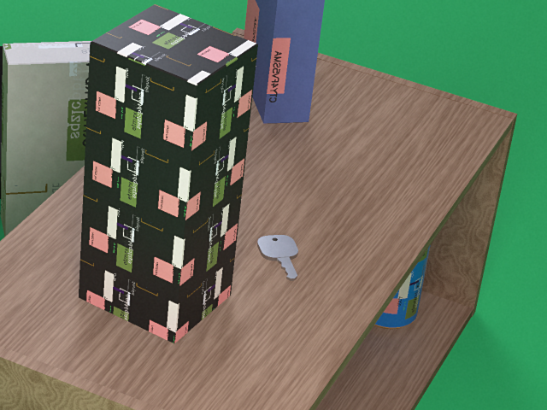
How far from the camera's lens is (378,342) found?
142.2cm

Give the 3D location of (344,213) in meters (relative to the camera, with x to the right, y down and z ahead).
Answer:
(0.052, 0.007, 1.225)

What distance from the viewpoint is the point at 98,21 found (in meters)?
1.87

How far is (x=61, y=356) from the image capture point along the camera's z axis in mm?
1056

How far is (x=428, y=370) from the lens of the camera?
1397mm

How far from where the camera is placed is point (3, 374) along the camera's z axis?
1055 mm

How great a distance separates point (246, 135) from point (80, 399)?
19.6cm

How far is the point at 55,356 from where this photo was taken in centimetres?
105.5

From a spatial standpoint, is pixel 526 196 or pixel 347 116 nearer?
pixel 347 116

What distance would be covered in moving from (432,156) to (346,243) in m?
0.15

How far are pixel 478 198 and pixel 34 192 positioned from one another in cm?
39.4

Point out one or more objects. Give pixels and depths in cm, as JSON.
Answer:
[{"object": "box", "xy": [164, 169], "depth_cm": 101.4}]

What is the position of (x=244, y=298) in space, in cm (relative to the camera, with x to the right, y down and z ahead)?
(-2.0, 6.3, 112.6)

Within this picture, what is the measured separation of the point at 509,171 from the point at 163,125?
2.495ft

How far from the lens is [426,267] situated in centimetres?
142.2

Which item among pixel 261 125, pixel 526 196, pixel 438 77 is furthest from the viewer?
pixel 438 77

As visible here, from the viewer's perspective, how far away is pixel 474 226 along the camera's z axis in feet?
4.70

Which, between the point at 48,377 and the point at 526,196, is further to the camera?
the point at 526,196
